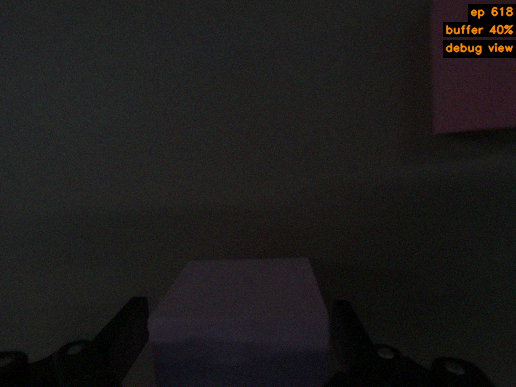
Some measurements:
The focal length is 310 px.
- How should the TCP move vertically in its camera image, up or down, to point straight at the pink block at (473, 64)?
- up
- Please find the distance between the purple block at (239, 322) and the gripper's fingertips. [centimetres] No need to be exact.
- 6 centimeters
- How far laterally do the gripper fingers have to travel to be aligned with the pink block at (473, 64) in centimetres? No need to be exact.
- 9 centimeters right
